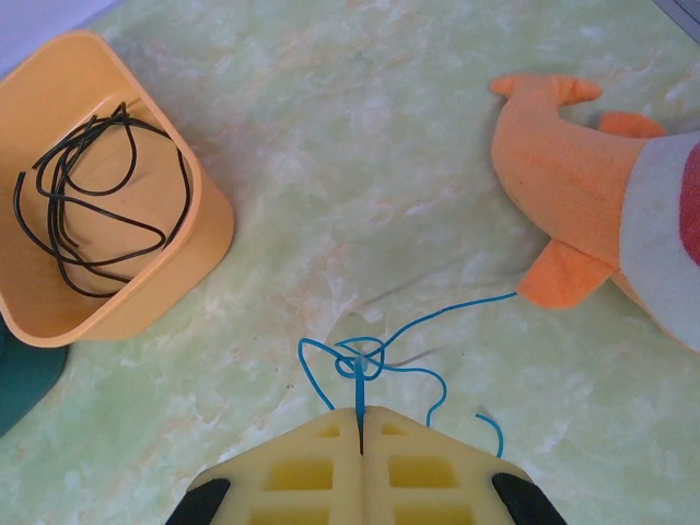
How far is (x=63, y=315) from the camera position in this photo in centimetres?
30.5

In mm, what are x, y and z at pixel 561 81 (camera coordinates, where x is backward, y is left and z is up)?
(-263, -130, 113)

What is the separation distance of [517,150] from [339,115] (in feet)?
0.482

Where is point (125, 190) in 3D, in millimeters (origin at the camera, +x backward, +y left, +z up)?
(-360, 194, 62)

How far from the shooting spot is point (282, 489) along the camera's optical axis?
7.3cm

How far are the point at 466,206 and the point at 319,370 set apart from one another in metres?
0.144

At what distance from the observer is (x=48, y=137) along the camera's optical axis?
38.7 centimetres

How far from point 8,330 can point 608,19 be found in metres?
0.458

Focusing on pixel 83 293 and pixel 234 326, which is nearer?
pixel 234 326

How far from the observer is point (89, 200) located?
368mm

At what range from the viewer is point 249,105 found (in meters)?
0.355

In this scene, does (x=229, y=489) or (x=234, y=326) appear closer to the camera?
(x=229, y=489)

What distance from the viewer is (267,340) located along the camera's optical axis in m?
0.293

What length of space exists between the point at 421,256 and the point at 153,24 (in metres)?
0.361

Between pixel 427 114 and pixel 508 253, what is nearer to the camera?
pixel 508 253

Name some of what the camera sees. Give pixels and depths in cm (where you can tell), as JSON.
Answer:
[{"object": "knotted blue cable", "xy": [361, 359]}, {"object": "orange plush toy", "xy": [613, 197], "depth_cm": 19.2}]

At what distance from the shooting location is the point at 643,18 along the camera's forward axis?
0.285 m

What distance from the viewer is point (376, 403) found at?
0.860ft
